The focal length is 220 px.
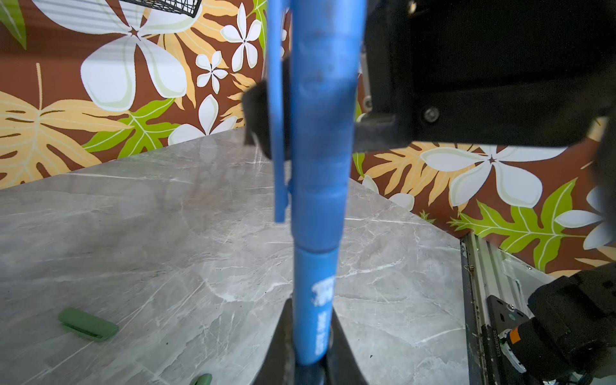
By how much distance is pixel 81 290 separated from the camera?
26.0 cm

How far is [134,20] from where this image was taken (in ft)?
1.228

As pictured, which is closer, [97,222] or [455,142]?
[455,142]

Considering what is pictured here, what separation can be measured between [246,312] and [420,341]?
10.34 inches

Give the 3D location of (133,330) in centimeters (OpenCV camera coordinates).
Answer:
(-19.6, 14.9, 24.5)

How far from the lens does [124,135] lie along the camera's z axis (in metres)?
0.442

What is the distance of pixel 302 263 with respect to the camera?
0.052 meters

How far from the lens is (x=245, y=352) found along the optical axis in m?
0.258

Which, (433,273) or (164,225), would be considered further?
(433,273)

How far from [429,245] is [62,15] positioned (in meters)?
0.752

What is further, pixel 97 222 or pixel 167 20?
pixel 167 20

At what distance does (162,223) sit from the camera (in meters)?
0.359

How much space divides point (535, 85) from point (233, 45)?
2.115ft

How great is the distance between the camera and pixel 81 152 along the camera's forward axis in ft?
1.298

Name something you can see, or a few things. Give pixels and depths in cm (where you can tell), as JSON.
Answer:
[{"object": "blue pen", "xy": [313, 300], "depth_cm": 5.6}, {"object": "blue cap", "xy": [320, 116]}]

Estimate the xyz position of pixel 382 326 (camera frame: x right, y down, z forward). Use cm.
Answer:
(11.4, 19.3, 32.8)

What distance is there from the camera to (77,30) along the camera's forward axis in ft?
1.066

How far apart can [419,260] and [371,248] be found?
0.352 ft
